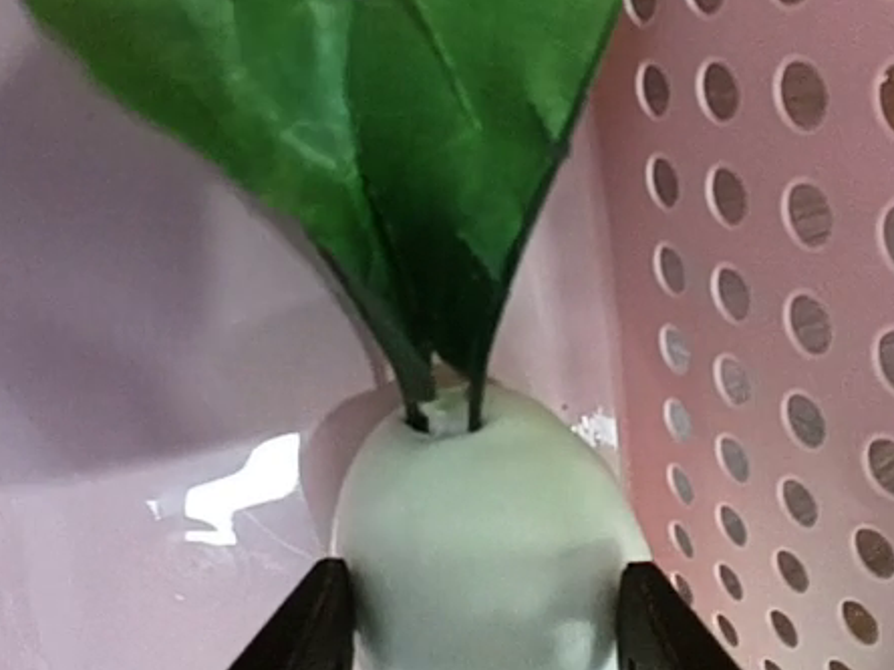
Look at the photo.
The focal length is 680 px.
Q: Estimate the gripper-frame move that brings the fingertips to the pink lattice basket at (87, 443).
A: Left: 7.1 cm, up: 1.1 cm, forward: 1.6 cm.
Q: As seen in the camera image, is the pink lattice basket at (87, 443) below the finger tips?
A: No.
